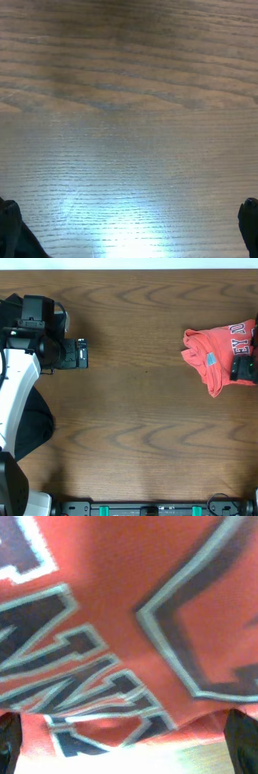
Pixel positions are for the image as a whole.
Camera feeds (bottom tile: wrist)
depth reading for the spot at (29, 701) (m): 0.108
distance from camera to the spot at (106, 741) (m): 0.120
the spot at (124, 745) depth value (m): 0.121
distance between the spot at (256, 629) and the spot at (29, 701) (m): 0.112
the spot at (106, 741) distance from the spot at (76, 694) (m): 0.032
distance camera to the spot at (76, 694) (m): 0.108
